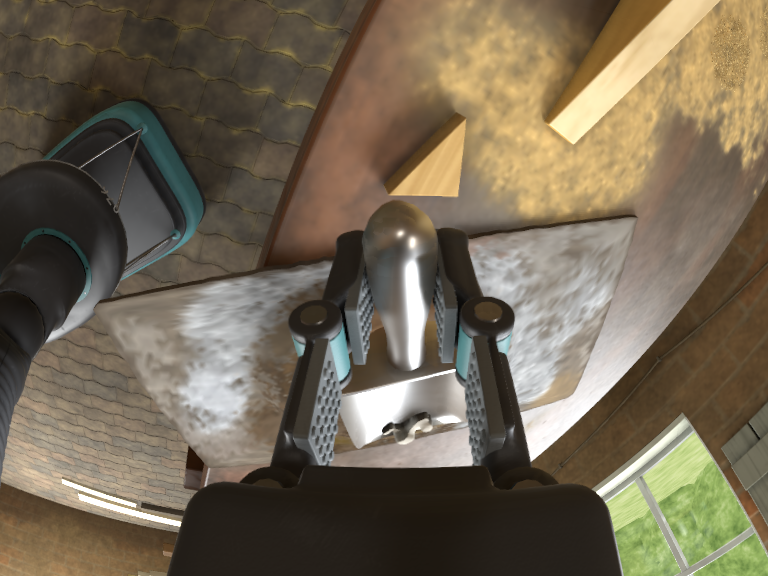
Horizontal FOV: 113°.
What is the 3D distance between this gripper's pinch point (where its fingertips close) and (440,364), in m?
0.053

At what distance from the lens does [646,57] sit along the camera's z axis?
0.541ft

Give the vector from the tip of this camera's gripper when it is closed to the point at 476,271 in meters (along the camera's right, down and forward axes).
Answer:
(0.059, -0.009, 0.136)

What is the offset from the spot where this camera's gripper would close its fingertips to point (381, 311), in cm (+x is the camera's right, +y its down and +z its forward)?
(-0.7, 1.1, -0.6)

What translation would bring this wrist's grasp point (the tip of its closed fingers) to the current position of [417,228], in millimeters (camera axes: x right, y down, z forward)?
(2, -13, -34)

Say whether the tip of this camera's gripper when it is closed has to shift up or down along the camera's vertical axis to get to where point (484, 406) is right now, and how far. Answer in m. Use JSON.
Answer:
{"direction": "down", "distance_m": 0.028}

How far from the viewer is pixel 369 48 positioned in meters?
0.176

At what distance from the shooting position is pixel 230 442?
34.6 centimetres

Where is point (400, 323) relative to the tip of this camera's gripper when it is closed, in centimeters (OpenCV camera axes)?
(-0.1, 1.5, -0.4)

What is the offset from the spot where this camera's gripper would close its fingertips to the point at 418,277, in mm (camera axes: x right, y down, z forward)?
(3, 0, -25)

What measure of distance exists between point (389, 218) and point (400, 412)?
0.643 feet

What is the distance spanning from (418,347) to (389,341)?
1.2 centimetres

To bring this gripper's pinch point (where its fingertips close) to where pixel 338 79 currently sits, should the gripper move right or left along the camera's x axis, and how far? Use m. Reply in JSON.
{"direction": "left", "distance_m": 0.031}

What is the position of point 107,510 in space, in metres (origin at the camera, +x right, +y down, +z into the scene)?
(-2.082, 1.675, 2.071)

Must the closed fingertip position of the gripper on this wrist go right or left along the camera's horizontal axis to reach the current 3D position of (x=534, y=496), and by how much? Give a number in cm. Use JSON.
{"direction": "right", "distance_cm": 1.6}

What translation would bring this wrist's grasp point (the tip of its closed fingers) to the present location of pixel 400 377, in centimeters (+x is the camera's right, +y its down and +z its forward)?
(0.1, 4.2, 3.1)

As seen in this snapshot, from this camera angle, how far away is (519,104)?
20.7 centimetres

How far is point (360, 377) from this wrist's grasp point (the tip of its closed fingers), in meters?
0.057

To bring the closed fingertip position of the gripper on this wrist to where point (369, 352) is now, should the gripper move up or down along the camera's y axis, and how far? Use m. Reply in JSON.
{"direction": "down", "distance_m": 0.033}
